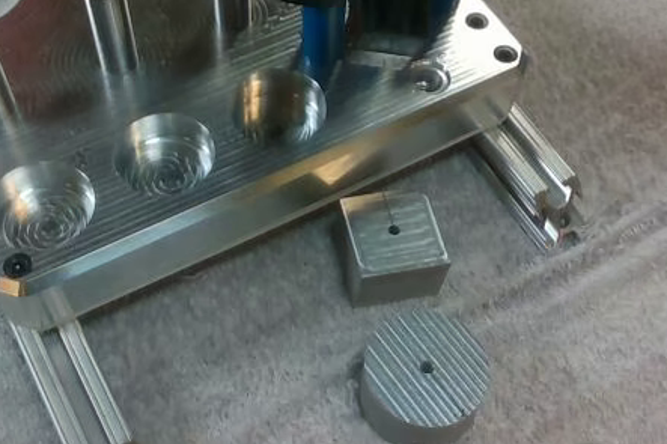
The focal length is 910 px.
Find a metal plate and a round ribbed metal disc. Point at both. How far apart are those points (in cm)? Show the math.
Metal plate: at (107, 231), depth ~ 35.2 cm
Round ribbed metal disc: at (425, 378), depth ~ 35.5 cm
Offset across the image ~ 13.5 cm
Depth offset = 35.5 - 35.2 = 0.3 cm
Distance = sqrt(offset across the image**2 + depth offset**2) = sqrt(13.5**2 + 0.3**2) = 13.5 cm
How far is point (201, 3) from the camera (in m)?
0.411
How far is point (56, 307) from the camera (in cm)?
35.6
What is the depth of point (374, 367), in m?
0.358
